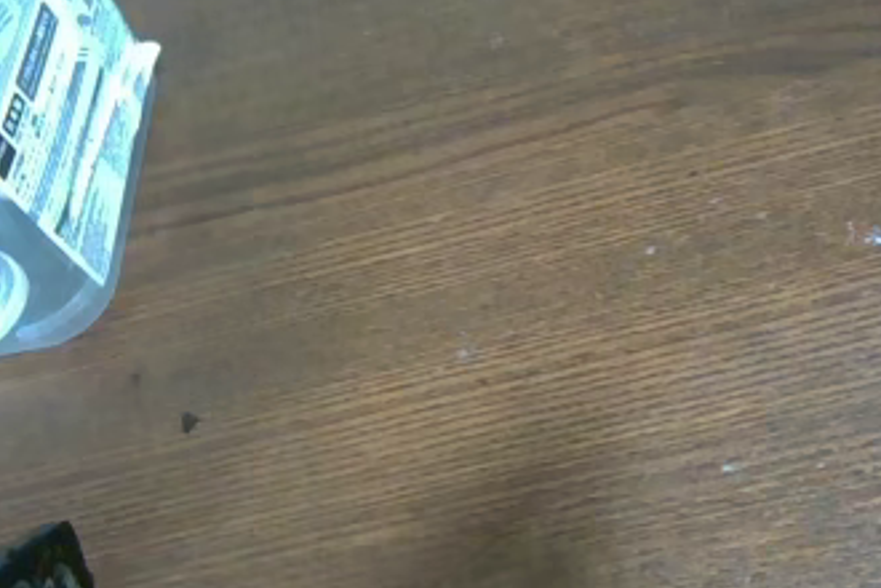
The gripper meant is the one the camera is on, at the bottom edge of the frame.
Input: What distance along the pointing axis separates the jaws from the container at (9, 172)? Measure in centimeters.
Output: 11.8 cm
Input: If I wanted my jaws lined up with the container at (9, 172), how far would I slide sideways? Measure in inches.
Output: Left 4.6 in
